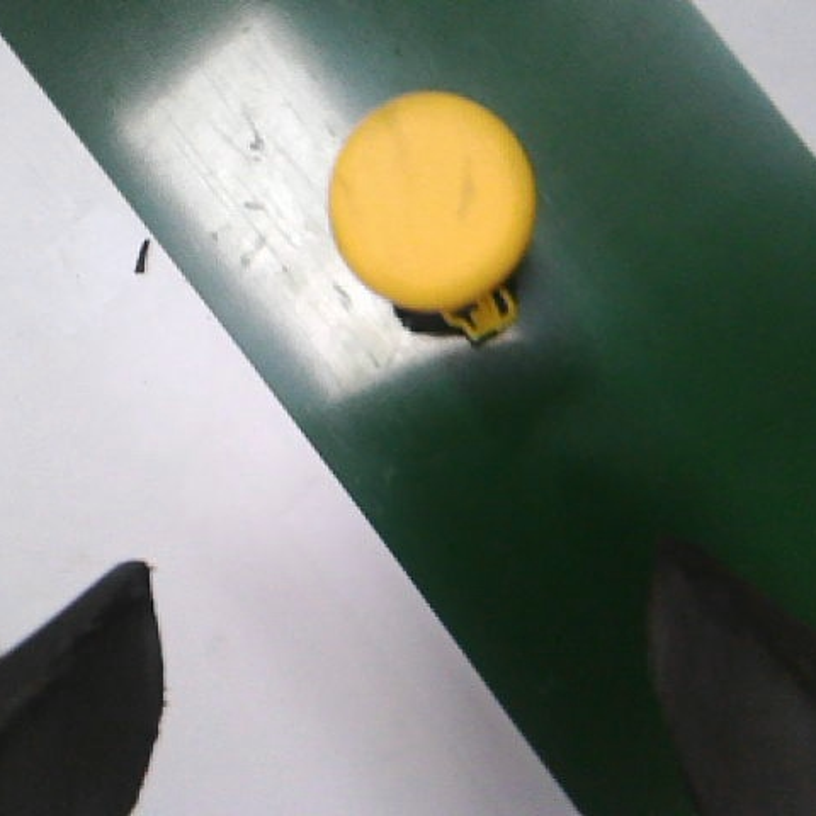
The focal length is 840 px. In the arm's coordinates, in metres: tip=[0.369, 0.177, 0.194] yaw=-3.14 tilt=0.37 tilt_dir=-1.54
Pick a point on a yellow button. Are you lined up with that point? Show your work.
Yellow button: pixel (434, 179)
Going straight down, the gripper lands at: (420, 511)
Offset right in the image ≈ 0.004 m
Offset up in the image ≈ 0.071 m
Image right, in the arm's axes = (cos(yaw), sin(yaw)) = (cos(-3.14), sin(-3.14)) = (-1.000, -0.002)
Image up, in the arm's axes = (-sin(yaw), cos(yaw)) = (0.002, -1.000)
Move = offset right × image right + offset up × image up = 0.004 × (-1.000, -0.002) + 0.071 × (0.002, -1.000) = (-0.004, -0.071) m
New position = tip + move = (0.369, 0.177) + (-0.004, -0.071) = (0.365, 0.106) m
Length of the move = √((-0.004)² + (-0.071)²) = 0.071 m
Lined up (within 0.02 m)? 0.071 ≥ 0.02, so no
